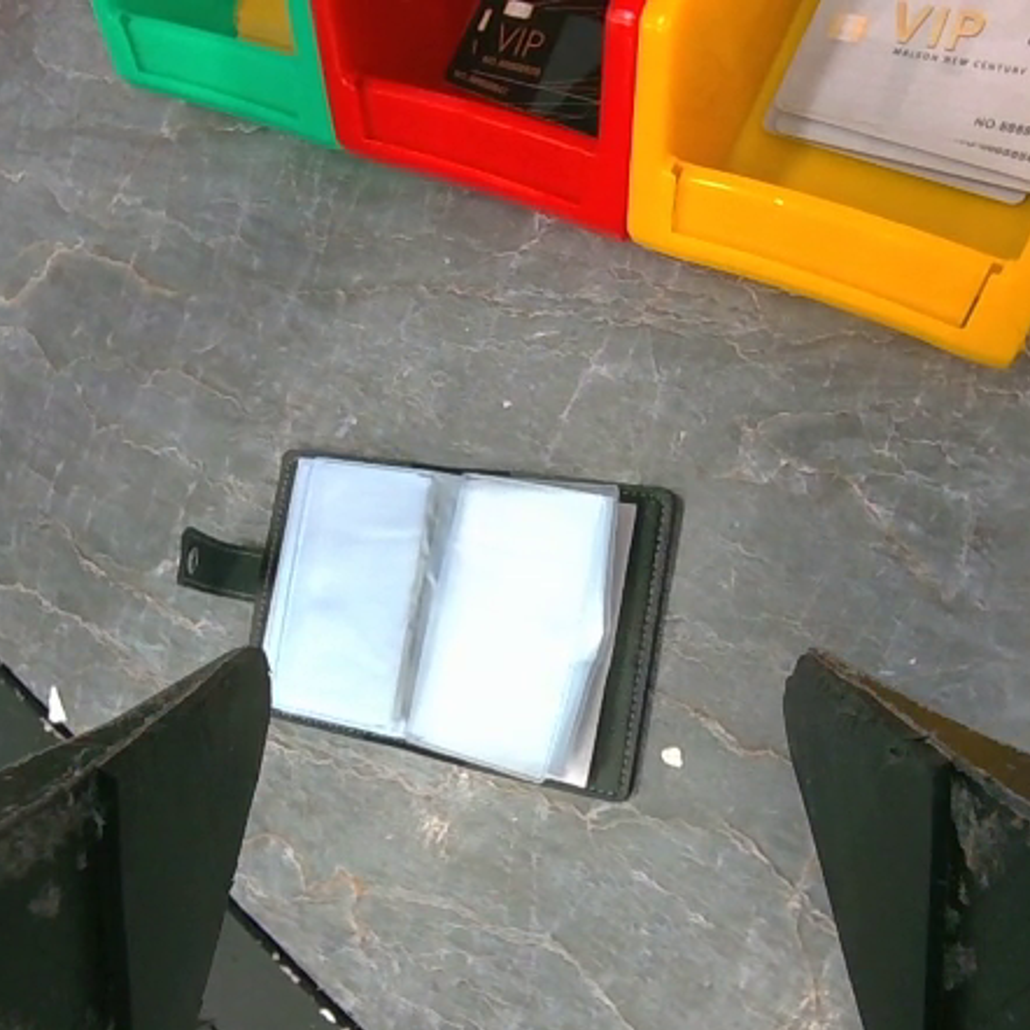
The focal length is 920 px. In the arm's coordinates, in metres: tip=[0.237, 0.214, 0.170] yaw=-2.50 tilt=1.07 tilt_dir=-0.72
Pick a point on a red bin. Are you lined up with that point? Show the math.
Red bin: pixel (387, 47)
Going straight down, the gripper lands at: (704, 679)
Error right in the image ≈ -0.092 m
Error up in the image ≈ 0.219 m
Image right, in the arm's axes = (cos(yaw), sin(yaw)) = (cos(-2.50), sin(-2.50)) = (-0.801, -0.598)
Image up, in the arm's axes = (-sin(yaw), cos(yaw)) = (0.598, -0.801)
Move = error right · image right + error up · image up = -0.092 · (-0.801, -0.598) + 0.219 · (0.598, -0.801) = (0.205, -0.120) m
Target = tip + move = (0.237, 0.214) + (0.205, -0.120) = (0.442, 0.094) m
Length of the move = √(0.205² + (-0.120)²) = 0.238 m
Lined up (within 0.02 m)? 0.238 ≥ 0.02, so no
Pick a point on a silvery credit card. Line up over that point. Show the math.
Silvery credit card: pixel (977, 87)
Going straight down, the gripper lands at: (704, 679)
Error right in the image ≈ 0.093 m
Error up in the image ≈ 0.171 m
Image right, in the arm's axes = (cos(yaw), sin(yaw)) = (cos(-2.50), sin(-2.50)) = (-0.801, -0.598)
Image up, in the arm's axes = (-sin(yaw), cos(yaw)) = (0.598, -0.801)
Move = error right · image right + error up · image up = 0.093 · (-0.801, -0.598) + 0.171 · (0.598, -0.801) = (0.028, -0.193) m
Target = tip + move = (0.237, 0.214) + (0.028, -0.193) = (0.265, 0.021) m
Length of the move = √(0.028² + (-0.193)²) = 0.195 m
Lined up before moving (within 0.02 m)? 0.195 ≥ 0.02, so no
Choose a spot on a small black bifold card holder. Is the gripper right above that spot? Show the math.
Small black bifold card holder: pixel (222, 569)
Going straight down, the gripper lands at: (704, 679)
Error right in the image ≈ -0.184 m
Error up in the image ≈ 0.045 m
Image right, in the arm's axes = (cos(yaw), sin(yaw)) = (cos(-2.50), sin(-2.50)) = (-0.801, -0.598)
Image up, in the arm's axes = (-sin(yaw), cos(yaw)) = (0.598, -0.801)
Move = error right · image right + error up · image up = -0.184 · (-0.801, -0.598) + 0.045 · (0.598, -0.801) = (0.174, 0.074) m
Target = tip + move = (0.237, 0.214) + (0.174, 0.074) = (0.411, 0.288) m
Length of the move = √(0.174² + 0.074²) = 0.189 m
Lined up (within 0.02 m)? 0.189 ≥ 0.02, so no
